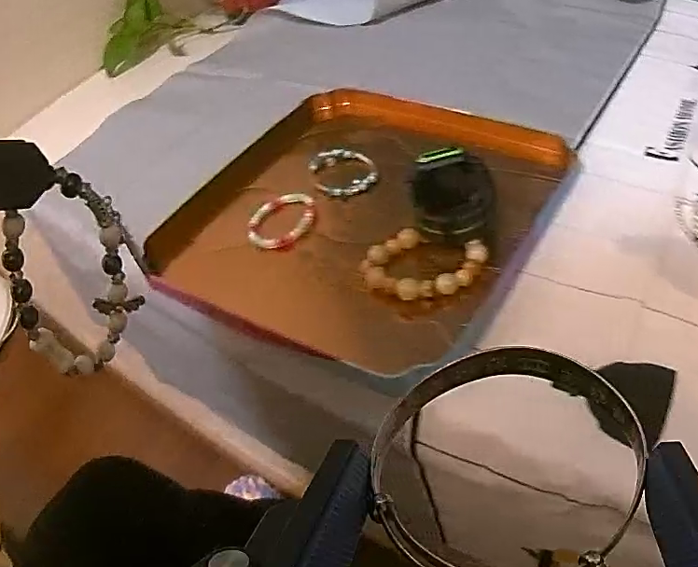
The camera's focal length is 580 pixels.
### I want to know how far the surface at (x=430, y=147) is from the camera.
That's 45.4 centimeters.

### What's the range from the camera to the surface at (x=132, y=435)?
Close to 96.9 centimeters.

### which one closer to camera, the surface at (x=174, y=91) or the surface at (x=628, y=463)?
The surface at (x=628, y=463) is in front.

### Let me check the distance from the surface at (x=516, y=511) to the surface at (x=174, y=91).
It comes to 58.3 centimeters.

